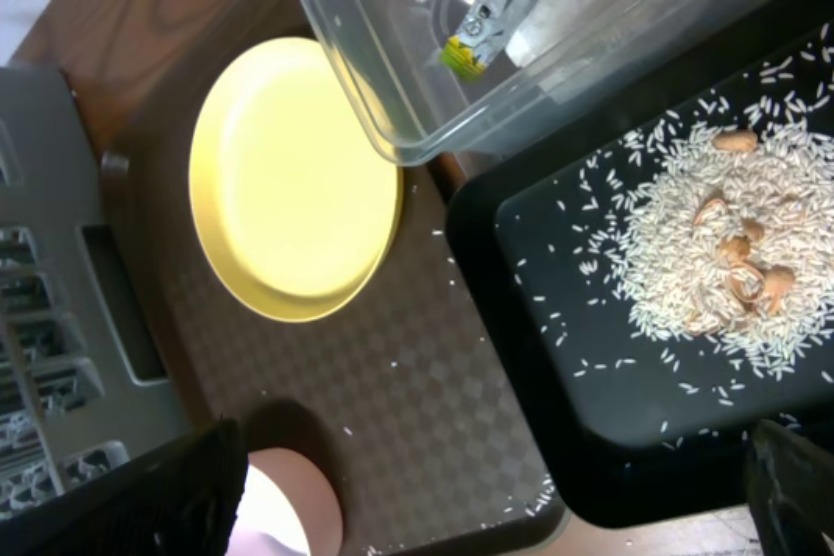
To get the grey dish rack seen at (89, 410) more centred, should the arm rotate the camera a bit right?
1) no
2) yes
=> 1
Suppose the photo fades out column by column, beginning on the right. Is the grey dish rack seen at (89, 410) gone before the middle of the picture?
1) yes
2) no
=> 2
